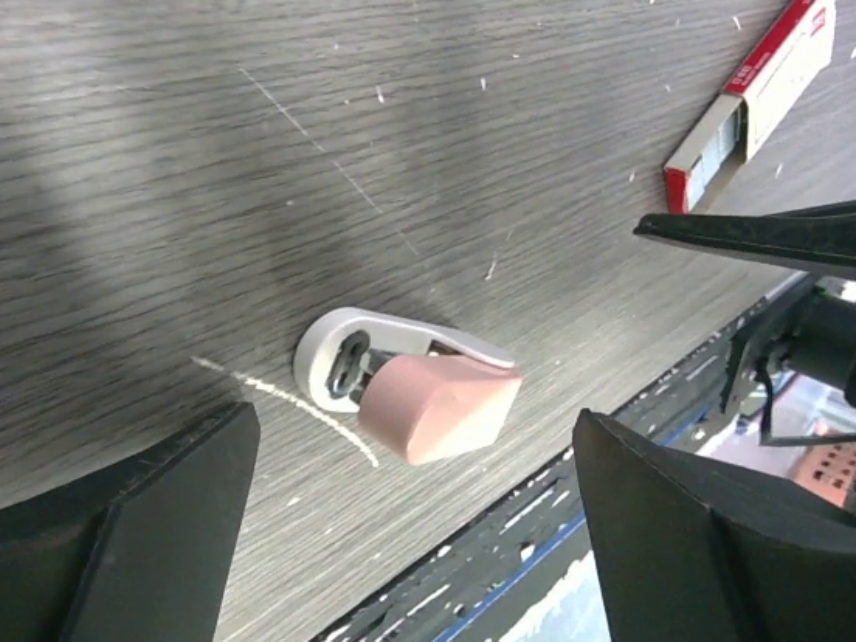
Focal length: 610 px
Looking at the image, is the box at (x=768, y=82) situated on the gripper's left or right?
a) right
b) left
a)
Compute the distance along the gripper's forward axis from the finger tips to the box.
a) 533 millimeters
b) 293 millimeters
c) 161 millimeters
c)
